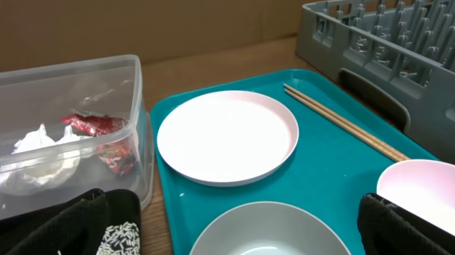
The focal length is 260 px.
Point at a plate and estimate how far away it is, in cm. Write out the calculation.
Pixel: (227, 137)
Edges: (157, 138), (297, 138)
Size in pixels = 297 − 157 = 140 px
True size ≈ 18.2 cm
Distance = focal length × true size / size in pixels = 260 × 18.2 / 140 = 33.8 cm
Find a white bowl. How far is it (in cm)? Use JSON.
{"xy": [264, 228], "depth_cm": 23.0}
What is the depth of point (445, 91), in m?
0.302
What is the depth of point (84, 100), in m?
0.373
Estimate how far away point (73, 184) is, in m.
0.236
